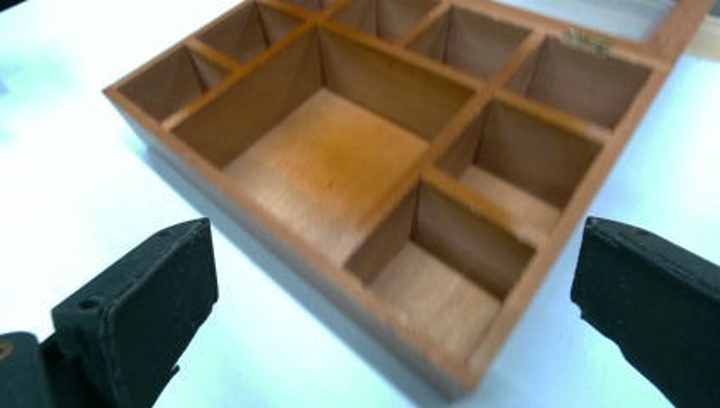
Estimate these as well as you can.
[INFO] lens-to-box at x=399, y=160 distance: 9.2 in
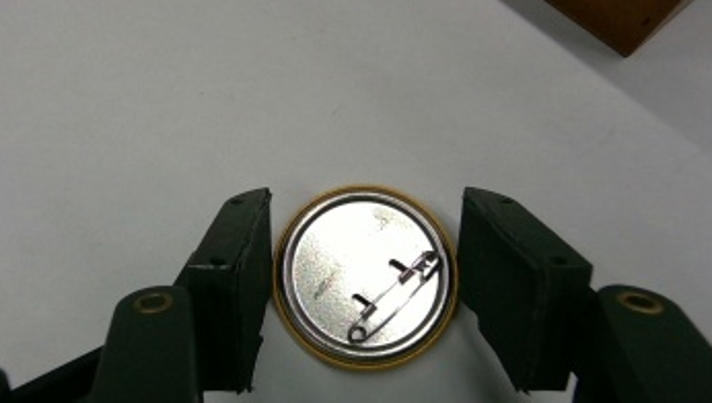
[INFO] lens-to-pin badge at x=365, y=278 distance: 3.6 in
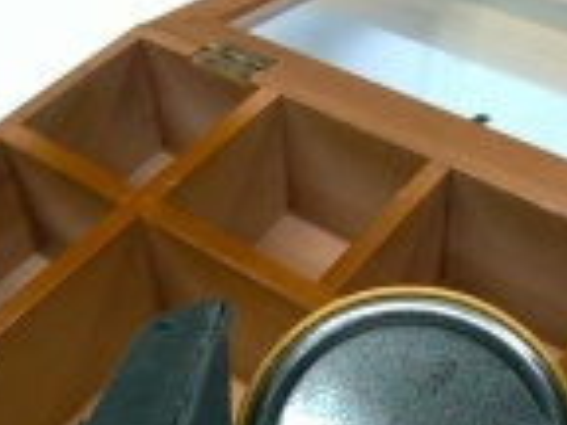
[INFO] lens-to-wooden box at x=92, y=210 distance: 10.4 in
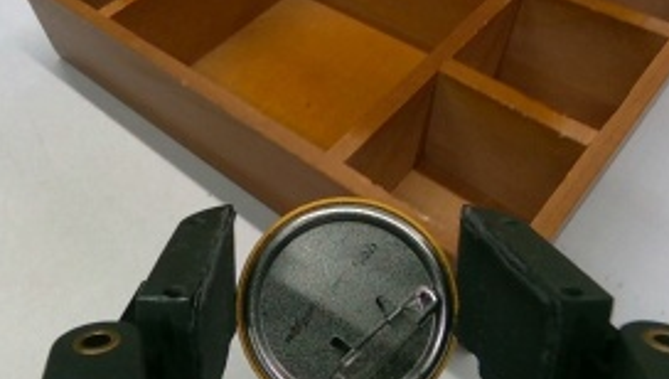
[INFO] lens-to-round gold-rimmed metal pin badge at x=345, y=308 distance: 3.6 in
